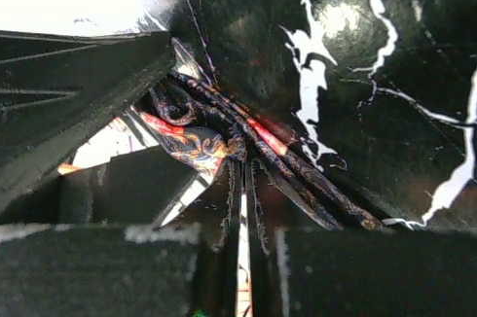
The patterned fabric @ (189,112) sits 3 cm from the gripper's fingertips.
